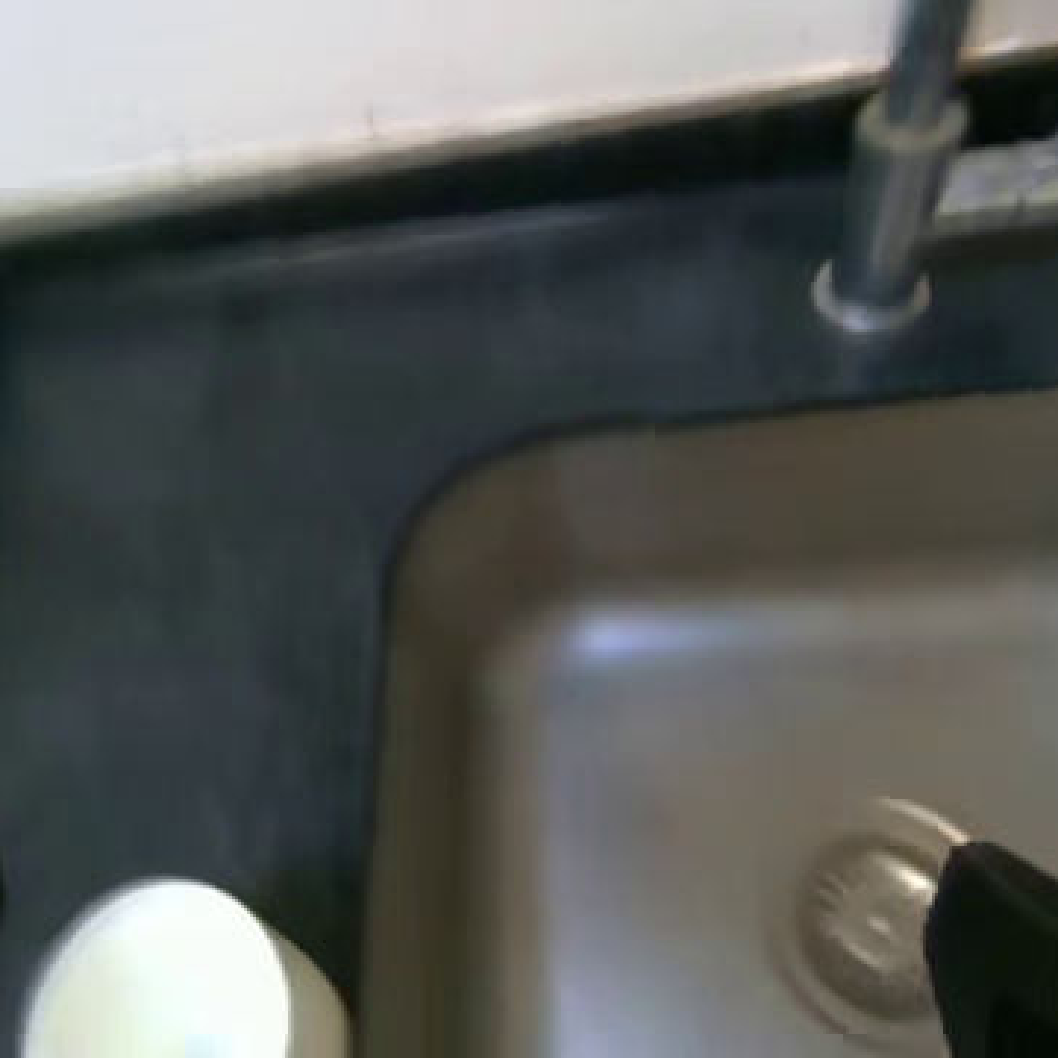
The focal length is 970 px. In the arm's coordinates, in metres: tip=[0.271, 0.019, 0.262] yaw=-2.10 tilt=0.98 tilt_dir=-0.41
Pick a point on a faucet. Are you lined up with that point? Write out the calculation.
Faucet: at (906, 160)
Spot straight below the gripper: (612, 990)
Offset right in the picture ≈ 0.127 m
Offset up in the picture ≈ 0.268 m
Picture right, in the arm's axes = (cos(yaw), sin(yaw)) = (cos(-2.10), sin(-2.10)) = (-0.505, -0.863)
Picture up, in the arm's axes = (-sin(yaw), cos(yaw)) = (0.863, -0.505)
Move = offset right × picture right + offset up × picture up = 0.127 × (-0.505, -0.863) + 0.268 × (0.863, -0.505) = (0.167, -0.245) m
New position = tip + move = (0.271, 0.019) + (0.167, -0.245) = (0.438, -0.226) m
Distance to move = √(0.167² + (-0.245)²) = 0.297 m
Lined up (within 0.02 m)? 0.297 ≥ 0.02, so no
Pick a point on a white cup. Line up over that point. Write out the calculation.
White cup: at (180, 971)
Spot straight below the gripper: (612, 990)
Offset right in the picture ≈ -0.113 m
Offset up in the picture ≈ -0.005 m
Picture right, in the arm's axes = (cos(yaw), sin(yaw)) = (cos(-2.10), sin(-2.10)) = (-0.505, -0.863)
Picture up, in the arm's axes = (-sin(yaw), cos(yaw)) = (0.863, -0.505)
Move = offset right × picture right + offset up × picture up = -0.113 × (-0.505, -0.863) + (-0.005) × (0.863, -0.505) = (0.053, 0.100) m
New position = tip + move = (0.271, 0.019) + (0.053, 0.100) = (0.324, 0.119) m
Distance to move = √(0.053² + 0.100²) = 0.113 m
Already lined up (within 0.02 m)? 0.113 ≥ 0.02, so no
